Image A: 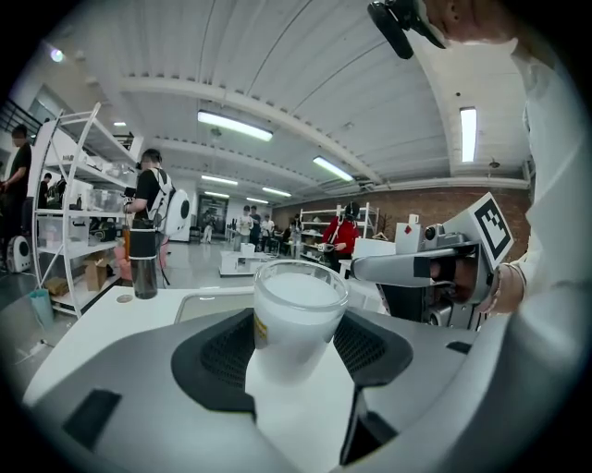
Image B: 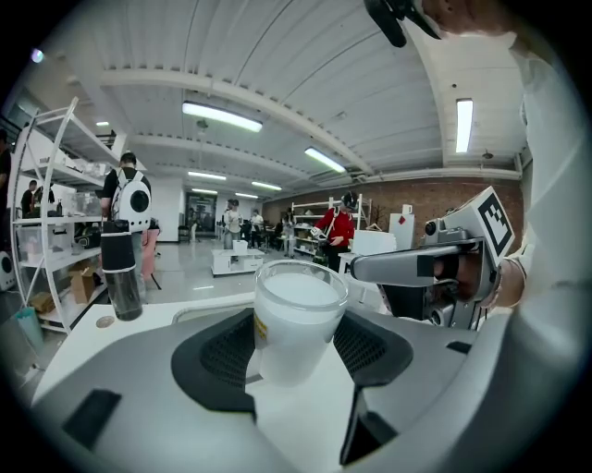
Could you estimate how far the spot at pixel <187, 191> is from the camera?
4.96 metres
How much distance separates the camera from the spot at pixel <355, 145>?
2.58 metres
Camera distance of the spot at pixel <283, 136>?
2.62 metres
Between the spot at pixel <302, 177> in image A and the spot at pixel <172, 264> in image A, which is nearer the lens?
the spot at pixel <172, 264> in image A
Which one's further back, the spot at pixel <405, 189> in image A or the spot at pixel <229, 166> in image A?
the spot at pixel <229, 166> in image A
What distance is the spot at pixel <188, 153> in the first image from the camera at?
3.04 metres
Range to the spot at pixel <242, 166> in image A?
3.98 metres
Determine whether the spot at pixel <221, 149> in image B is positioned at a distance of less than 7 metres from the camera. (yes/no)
yes
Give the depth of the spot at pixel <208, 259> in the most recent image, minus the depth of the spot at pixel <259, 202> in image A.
-2.71 metres
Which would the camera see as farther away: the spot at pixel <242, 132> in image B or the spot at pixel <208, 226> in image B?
the spot at pixel <208, 226> in image B
